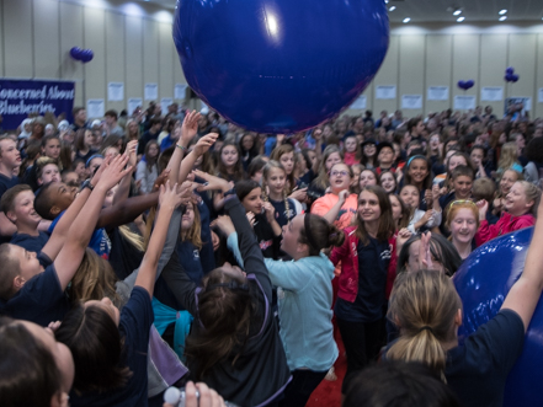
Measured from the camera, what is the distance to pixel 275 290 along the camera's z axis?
4.12 metres

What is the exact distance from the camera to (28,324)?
131 centimetres

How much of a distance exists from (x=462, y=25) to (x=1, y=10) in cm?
1771

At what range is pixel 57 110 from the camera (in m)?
14.7

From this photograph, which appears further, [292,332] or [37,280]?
[292,332]

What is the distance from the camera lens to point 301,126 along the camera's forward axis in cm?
249

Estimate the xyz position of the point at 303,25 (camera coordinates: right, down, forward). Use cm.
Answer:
(12, -66, 212)

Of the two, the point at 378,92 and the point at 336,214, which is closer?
the point at 336,214

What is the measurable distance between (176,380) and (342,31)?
1.65 metres

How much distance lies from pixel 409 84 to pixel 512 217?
21.7m

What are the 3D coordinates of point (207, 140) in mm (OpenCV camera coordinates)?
(-277, -273, 2527)

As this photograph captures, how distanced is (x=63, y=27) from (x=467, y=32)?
16085mm

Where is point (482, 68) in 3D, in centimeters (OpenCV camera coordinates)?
(866, -557, 2381)

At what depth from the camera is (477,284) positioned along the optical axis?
1.93 m

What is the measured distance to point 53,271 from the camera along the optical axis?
219 centimetres

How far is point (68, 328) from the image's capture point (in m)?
1.68

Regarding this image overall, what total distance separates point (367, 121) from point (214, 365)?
13.9m

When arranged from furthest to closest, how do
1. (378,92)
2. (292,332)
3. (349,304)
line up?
(378,92)
(349,304)
(292,332)

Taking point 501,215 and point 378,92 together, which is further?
point 378,92

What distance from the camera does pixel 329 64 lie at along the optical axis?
2194mm

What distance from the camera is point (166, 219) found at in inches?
85.2

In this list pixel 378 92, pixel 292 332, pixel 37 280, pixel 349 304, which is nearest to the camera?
pixel 37 280

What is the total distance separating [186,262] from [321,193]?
9.22 feet
